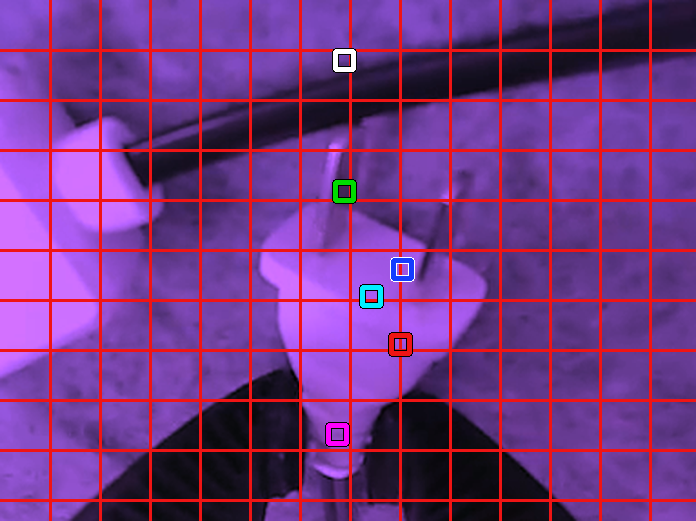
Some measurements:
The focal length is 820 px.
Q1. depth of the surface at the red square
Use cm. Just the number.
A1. 9.3

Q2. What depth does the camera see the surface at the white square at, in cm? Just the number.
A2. 9.0

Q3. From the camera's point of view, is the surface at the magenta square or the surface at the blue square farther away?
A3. surface at the magenta square

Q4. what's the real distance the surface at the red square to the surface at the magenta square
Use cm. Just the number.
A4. 2.8

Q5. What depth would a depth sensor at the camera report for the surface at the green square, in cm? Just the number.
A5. 9.5

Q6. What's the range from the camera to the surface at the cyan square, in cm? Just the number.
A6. 9.2

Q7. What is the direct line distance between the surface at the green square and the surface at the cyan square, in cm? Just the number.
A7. 1.3

